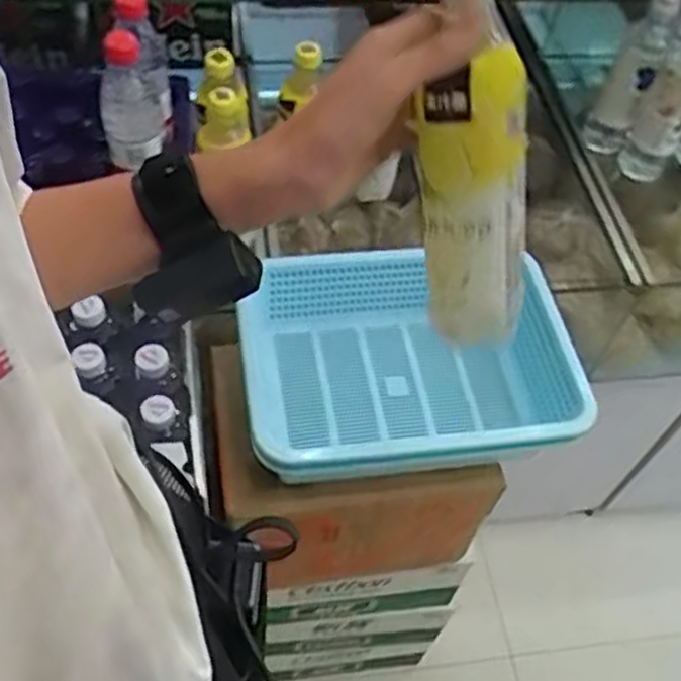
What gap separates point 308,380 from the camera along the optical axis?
35.36 inches

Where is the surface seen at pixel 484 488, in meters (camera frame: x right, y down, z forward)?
(0.162, 0.167, 0.864)

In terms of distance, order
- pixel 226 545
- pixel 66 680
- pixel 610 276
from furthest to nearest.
pixel 610 276
pixel 226 545
pixel 66 680

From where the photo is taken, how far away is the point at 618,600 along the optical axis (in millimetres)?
1611

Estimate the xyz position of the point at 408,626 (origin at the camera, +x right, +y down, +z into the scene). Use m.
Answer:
(0.108, 0.455, 1.209)

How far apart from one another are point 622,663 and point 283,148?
160.0 cm

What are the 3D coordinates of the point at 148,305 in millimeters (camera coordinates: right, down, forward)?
(-114, -21, 453)

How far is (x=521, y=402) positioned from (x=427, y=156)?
0.47 meters

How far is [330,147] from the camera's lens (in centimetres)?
42.9

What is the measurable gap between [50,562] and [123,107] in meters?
0.62

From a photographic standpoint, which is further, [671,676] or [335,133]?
[671,676]

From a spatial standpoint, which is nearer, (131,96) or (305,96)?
(131,96)

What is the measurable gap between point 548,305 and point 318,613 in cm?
57.2

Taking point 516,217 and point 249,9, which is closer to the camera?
point 516,217

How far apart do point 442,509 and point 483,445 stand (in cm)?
13.1

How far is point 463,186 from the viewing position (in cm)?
47.4

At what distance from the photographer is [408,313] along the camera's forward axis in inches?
35.94

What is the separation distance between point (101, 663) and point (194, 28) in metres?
1.07

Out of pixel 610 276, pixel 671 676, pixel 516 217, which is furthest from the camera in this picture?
pixel 671 676

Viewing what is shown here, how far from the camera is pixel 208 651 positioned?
475 mm

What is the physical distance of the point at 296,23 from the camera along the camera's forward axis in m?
1.31

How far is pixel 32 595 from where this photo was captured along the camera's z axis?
31.1 cm

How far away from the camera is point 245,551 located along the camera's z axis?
21.61 inches
